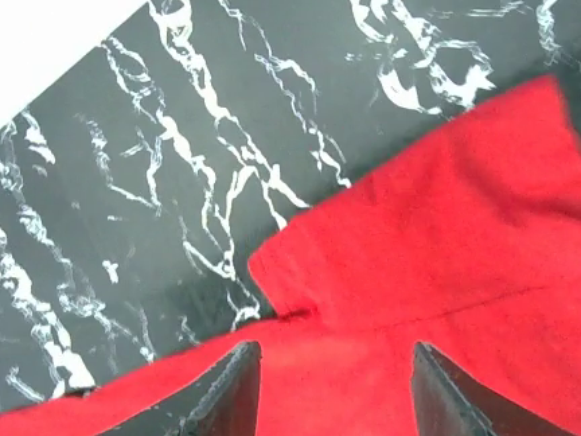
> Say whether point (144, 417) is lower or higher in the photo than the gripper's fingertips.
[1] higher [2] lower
2
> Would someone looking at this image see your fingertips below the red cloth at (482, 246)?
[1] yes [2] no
1
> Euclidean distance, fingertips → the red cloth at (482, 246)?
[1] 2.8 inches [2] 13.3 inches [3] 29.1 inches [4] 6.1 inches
4
